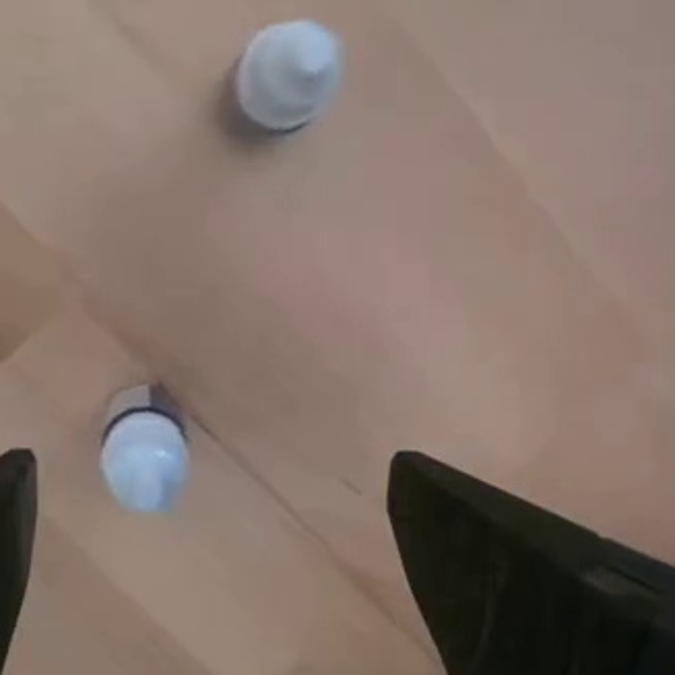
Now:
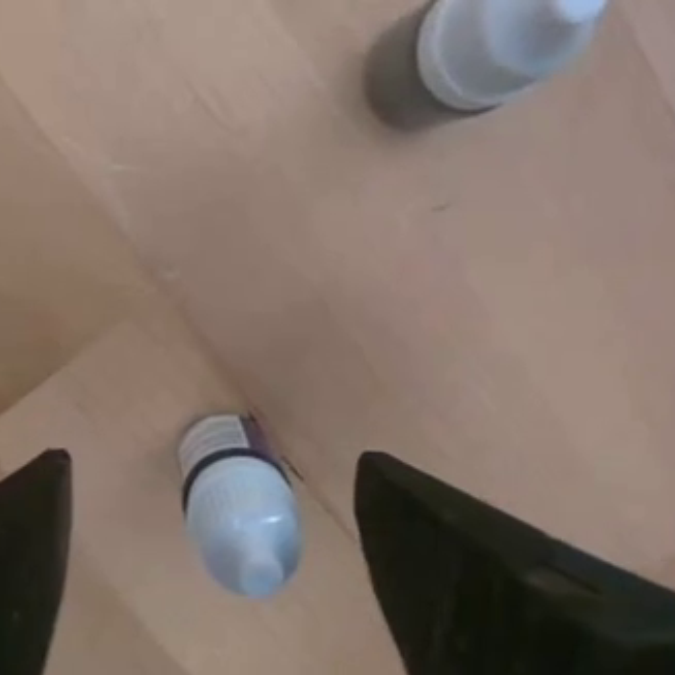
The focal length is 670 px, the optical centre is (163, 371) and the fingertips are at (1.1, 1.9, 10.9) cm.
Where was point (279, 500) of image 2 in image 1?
[171, 441]
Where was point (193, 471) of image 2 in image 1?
[108, 427]
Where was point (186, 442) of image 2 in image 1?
[112, 410]
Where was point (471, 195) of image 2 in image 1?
[312, 189]
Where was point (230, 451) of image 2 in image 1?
[134, 409]
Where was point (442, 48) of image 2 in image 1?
[248, 88]
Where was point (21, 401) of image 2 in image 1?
out of view
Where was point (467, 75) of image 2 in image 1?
[268, 107]
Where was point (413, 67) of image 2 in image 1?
[236, 100]
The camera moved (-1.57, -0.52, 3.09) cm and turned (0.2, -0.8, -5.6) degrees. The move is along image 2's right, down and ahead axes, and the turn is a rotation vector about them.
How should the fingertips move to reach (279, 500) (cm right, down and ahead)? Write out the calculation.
In image 1: (171, 441)
Lens distortion: small
Without the rotation = (171, 441) rotated by (-0.2, 0.8, 5.6) degrees = (173, 444)
Shift in x = 173 − 279 = -106 px
Pixels from centre = 173 − 163 = 10 px
Depth = (focal length × move right − pixels from centre × move ahead) ÷ shift = (670 × (-1.57) − 10 × 3.09) ÷ (-106) = (-1051.9 − 30.9) ÷ (-106) = -1082.8 ÷ (-106) = 10.2 cm
Right of the camera = (x − centre x) × depth ÷ focal length = (279 − 163) × 10.2 ÷ 670 = 1.8 cm
Down from the camera = (y − centre y) × depth ÷ focal length = (500 − 371) × 10.2 ÷ 670 = 2.0 cm
From the fingertips = (right, down, depth) − fingertips = (1.8, 2.0, 10.2) − (1.1, 1.9, 10.9) = (0.7, 0.1, -0.7) cm
Between the fingers? yes
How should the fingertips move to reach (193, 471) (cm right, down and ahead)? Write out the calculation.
In image 1: (108, 427)
Lens distortion: small
Without the rotation = (108, 427) rotated by (-0.2, 0.8, 5.6) degrees = (112, 424)
Shift in x = 112 − 193 = -81 px
Pixels from centre = 112 − 163 = -51 px
Depth = (focal length × move right − pixels from centre × move ahead) ÷ shift = (670 × (-1.57) − (-51) × 3.09) ÷ (-81) = (-1051.9 − (-157.59)) ÷ (-81) = -894.31 ÷ (-81) = 11.0 cm
Right of the camera = (x − centre x) × depth ÷ focal length = (193 − 163) × 11.0 ÷ 670 = 0.5 cm
Down from the camera = (y − centre y) × depth ÷ focal length = (471 − 371) × 11.0 ÷ 670 = 1.6 cm
From the fingertips = (right, down, depth) − fingertips = (0.5, 1.6, 11.0) − (1.1, 1.9, 10.9) = (-0.6, -0.3, 0.1) cm
Between the fingers? yes
